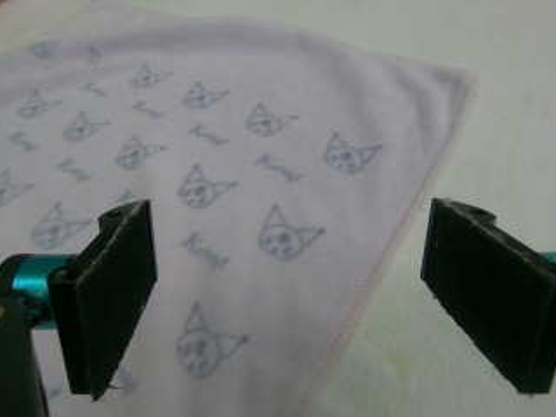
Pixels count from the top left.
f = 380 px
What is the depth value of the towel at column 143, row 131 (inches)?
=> 9 inches.
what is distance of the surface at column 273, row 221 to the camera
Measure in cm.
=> 18 centimeters.
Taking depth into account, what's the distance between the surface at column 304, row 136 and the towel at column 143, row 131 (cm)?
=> 10 centimeters.
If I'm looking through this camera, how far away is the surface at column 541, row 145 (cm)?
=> 20 centimeters.
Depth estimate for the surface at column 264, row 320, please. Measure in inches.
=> 6 inches.
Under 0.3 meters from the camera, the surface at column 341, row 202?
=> Yes.
